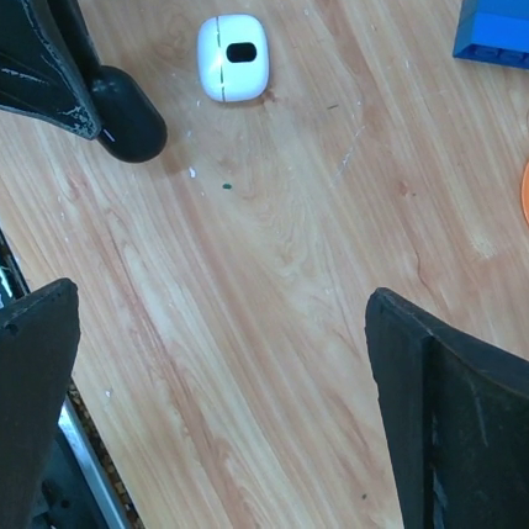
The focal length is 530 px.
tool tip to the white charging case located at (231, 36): 226 mm
